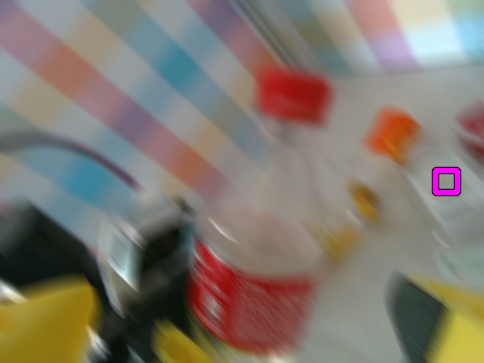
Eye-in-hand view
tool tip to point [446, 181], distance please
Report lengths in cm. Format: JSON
{"result_cm": 36.4}
